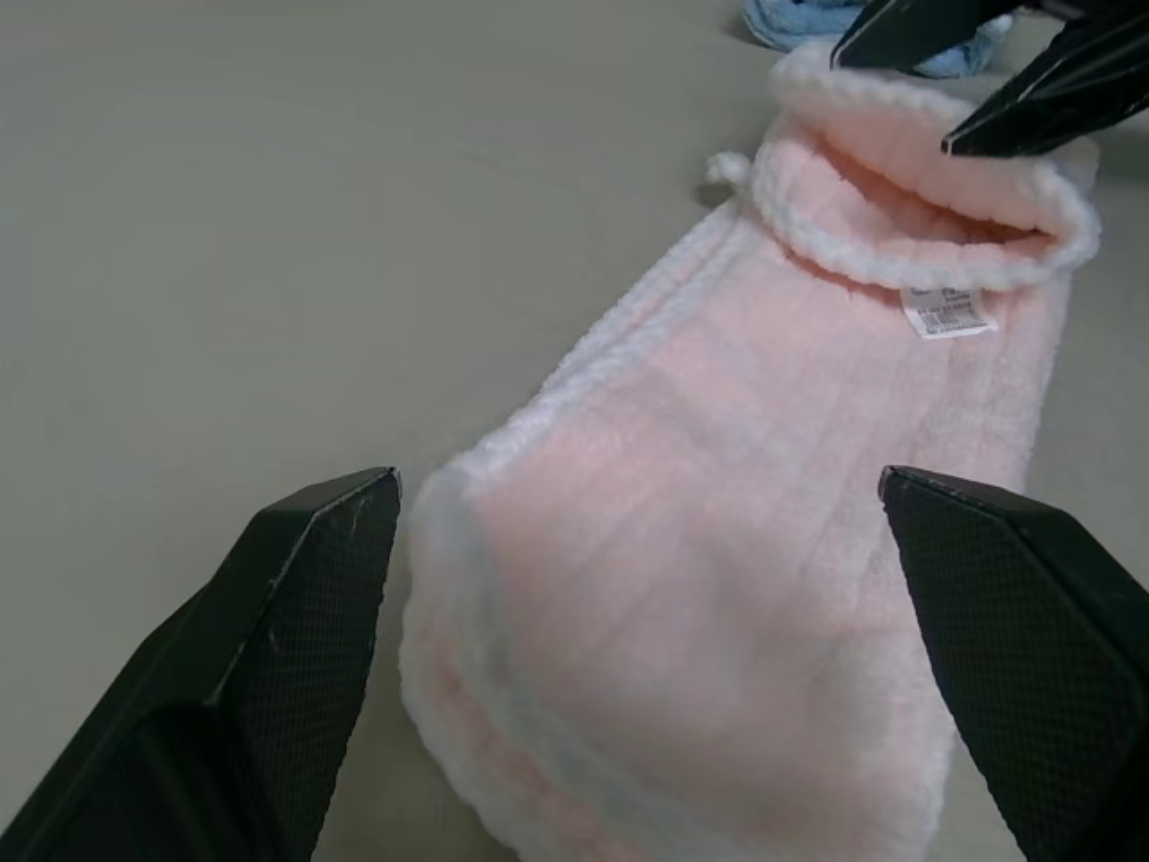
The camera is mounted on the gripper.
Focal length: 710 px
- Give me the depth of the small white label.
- About 21.7cm.
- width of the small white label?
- About 2.5cm.
